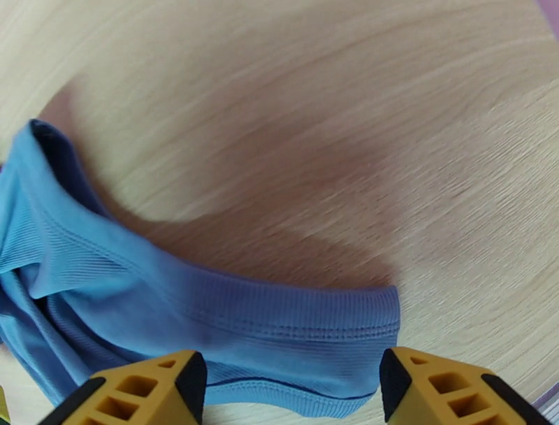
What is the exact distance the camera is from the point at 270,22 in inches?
4.02

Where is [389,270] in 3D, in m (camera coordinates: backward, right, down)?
(-0.120, 0.042, 0.022)

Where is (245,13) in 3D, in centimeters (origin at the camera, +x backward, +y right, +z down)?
(-10.2, -1.9, -8.9)

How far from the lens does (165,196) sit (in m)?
0.119

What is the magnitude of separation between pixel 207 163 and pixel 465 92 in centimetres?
11.7

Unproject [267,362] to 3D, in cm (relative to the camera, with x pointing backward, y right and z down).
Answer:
(-11.3, -0.9, 6.0)

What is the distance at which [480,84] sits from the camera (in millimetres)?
101

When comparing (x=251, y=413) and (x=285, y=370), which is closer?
(x=285, y=370)

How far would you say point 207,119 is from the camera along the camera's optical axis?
0.112 meters

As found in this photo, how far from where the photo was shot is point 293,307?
112 millimetres

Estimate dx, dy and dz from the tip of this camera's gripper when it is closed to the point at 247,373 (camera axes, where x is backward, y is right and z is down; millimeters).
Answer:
(-31, -22, 22)

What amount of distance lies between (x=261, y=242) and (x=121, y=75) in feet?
0.345

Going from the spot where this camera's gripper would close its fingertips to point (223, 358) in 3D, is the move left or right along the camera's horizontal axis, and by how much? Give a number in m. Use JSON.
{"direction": "left", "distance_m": 0.032}

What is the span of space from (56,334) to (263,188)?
0.493 feet

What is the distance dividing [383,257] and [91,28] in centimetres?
19.4

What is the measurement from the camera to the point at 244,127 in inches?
4.40

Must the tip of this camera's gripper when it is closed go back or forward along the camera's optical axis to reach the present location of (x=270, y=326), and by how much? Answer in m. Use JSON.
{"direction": "forward", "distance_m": 0.021}

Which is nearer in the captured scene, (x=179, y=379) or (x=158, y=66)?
(x=179, y=379)

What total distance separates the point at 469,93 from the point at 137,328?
189 mm

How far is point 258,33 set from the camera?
0.340 feet

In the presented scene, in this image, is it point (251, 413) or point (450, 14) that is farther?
point (251, 413)

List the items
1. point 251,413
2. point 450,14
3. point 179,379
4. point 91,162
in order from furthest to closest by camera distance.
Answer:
point 251,413 > point 91,162 > point 450,14 > point 179,379

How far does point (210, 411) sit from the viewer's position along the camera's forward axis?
143 millimetres

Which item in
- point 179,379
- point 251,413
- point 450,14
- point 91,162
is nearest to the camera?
point 179,379

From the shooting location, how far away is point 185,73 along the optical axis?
0.356ft

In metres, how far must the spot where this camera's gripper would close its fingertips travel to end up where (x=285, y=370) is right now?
0.028
